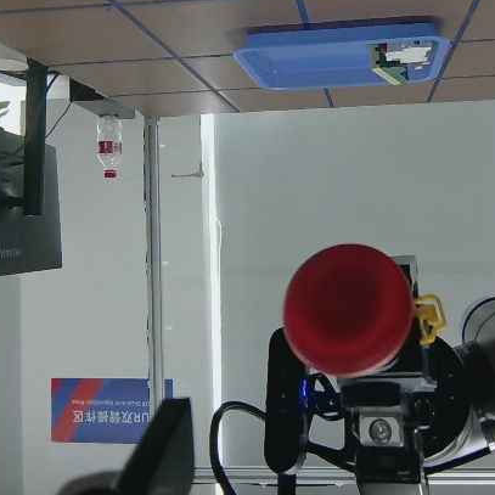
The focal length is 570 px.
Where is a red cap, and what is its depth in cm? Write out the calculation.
Location: (347, 308)
Edge pixels: (344, 245), (352, 376)
Size in pixels = √((352 − 344)² + (376 − 245)²) = 131 px
Physical size ≈ 5.0 cm
Depth = focal length × physical size ÷ size in pixels = 570 × 5.0 ÷ 131 = 21.8 cm
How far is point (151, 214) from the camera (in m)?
1.446
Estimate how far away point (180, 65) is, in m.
1.014
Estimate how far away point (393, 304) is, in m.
0.212
